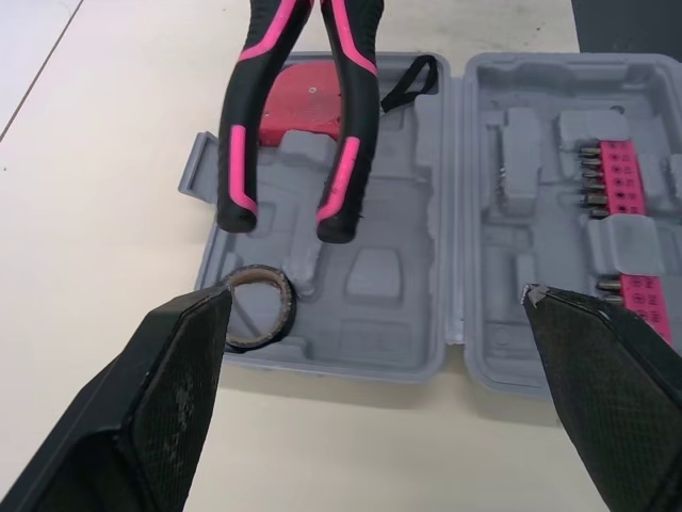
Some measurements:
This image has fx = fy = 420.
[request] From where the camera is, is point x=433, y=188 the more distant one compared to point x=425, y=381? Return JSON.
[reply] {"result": true}
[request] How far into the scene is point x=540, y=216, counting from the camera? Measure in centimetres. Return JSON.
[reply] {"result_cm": 21.3}
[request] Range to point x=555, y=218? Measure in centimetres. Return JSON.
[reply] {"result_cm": 21.2}
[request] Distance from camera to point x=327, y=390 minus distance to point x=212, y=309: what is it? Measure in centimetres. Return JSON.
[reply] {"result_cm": 11.1}
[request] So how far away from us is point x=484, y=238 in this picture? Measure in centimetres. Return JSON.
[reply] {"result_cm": 21.0}
